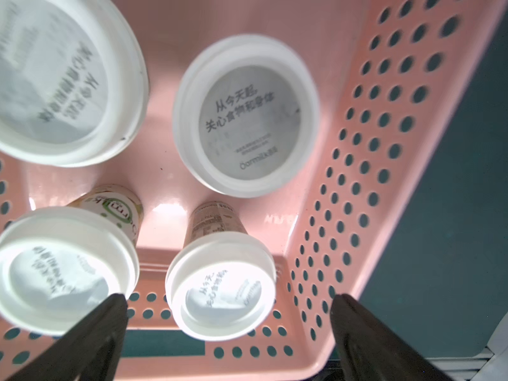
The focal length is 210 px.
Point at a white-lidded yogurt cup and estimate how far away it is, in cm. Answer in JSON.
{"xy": [220, 283], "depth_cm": 12.7}
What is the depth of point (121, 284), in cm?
11.7
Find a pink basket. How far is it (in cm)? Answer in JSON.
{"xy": [393, 54], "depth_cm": 14.0}
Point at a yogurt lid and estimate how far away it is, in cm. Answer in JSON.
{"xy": [63, 259], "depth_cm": 11.7}
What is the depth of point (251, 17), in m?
0.148
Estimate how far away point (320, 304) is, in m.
0.171
